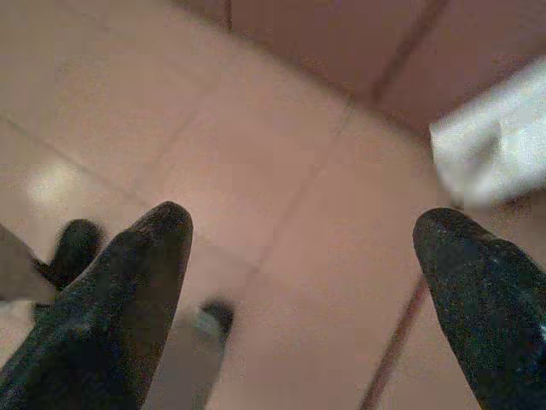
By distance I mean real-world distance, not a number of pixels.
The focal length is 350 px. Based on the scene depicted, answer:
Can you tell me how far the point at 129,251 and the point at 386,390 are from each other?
700 millimetres

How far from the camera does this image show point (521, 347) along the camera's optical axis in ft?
0.195

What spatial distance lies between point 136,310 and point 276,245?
613mm

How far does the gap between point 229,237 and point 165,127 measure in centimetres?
26.8

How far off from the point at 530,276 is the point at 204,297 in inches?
24.81

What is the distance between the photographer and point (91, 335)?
0.055 meters

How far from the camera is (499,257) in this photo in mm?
68

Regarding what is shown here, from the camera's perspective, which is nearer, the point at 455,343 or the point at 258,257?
the point at 455,343

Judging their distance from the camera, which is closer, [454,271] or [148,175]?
[454,271]

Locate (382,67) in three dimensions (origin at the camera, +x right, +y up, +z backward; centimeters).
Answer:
(18.2, 21.7, -56.5)

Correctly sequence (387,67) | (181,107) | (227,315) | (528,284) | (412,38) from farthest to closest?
(181,107)
(227,315)
(387,67)
(412,38)
(528,284)

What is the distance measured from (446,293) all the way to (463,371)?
0.68 inches

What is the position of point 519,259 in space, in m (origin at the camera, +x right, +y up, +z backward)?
(0.049, -0.012, -0.068)

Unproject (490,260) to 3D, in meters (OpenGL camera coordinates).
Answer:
(0.043, -0.012, -0.068)

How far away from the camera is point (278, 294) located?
0.662 meters

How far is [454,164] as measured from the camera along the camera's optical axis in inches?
20.75

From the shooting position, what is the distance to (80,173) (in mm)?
678

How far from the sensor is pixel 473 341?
0.073m

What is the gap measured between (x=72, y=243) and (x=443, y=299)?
65.3cm

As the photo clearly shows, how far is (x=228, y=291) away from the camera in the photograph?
2.147ft

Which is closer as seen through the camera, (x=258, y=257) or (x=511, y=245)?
(x=511, y=245)

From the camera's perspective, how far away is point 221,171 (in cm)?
70.6

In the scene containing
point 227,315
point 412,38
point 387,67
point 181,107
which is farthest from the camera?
point 181,107
